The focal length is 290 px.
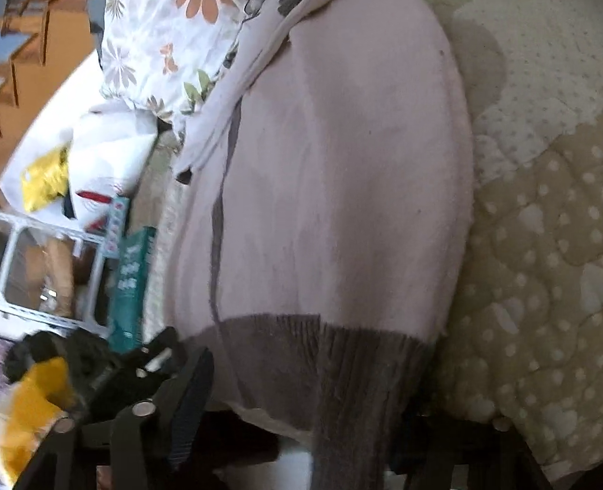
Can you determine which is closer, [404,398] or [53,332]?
[404,398]

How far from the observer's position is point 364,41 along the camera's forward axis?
10.7 centimetres

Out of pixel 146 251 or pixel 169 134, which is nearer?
pixel 146 251

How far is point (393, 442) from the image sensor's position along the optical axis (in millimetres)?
68

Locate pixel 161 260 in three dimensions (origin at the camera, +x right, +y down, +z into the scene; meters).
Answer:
(-0.249, 0.024, 0.471)

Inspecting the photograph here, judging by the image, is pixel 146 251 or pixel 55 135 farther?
pixel 55 135

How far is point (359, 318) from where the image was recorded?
8.3 cm

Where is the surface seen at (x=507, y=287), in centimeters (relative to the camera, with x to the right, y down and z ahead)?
(5.9, 1.0, 6.7)

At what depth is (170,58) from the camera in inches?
18.86

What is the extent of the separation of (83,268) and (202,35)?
1.074m

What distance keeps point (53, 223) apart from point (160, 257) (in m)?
0.874

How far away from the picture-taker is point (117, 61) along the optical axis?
19.93 inches

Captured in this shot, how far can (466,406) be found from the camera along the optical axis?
0.067 metres

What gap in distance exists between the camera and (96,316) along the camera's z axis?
0.957 meters

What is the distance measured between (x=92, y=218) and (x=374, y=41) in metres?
1.058

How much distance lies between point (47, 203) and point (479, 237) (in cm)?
127.0

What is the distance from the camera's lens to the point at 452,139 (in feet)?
0.245
